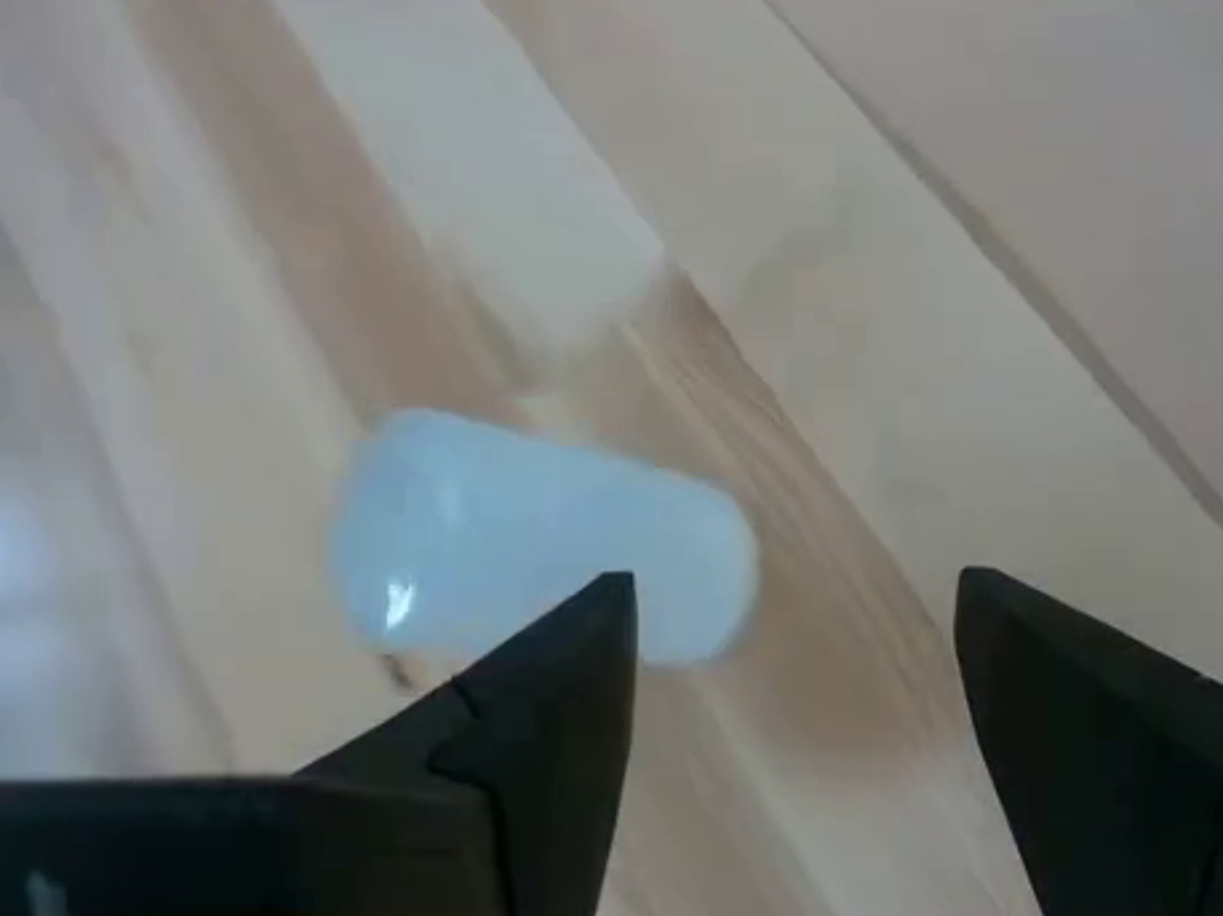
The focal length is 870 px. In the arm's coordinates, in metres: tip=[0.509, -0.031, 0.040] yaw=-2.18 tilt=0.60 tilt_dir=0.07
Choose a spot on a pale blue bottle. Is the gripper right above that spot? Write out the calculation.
Pale blue bottle: pixel (543, 543)
Spot straight below the gripper: (875, 596)
Gap right in the image ≈ -0.065 m
Gap up in the image ≈ 0.009 m
Image right, in the arm's axes = (cos(yaw), sin(yaw)) = (cos(-2.18), sin(-2.18)) = (-0.572, -0.820)
Image up, in the arm's axes = (-sin(yaw), cos(yaw)) = (0.820, -0.572)
Move = gap right * image right + gap up * image up = -0.065 * (-0.572, -0.820) + 0.009 * (0.820, -0.572) = (0.045, 0.048) m
Target = tip + move = (0.509, -0.031) + (0.045, 0.048) = (0.554, 0.017) m
Length of the move = sqrt(0.045^2 + 0.048^2) = 0.066 m
Lined up (within 0.02 m)? 0.066 >= 0.02, so no
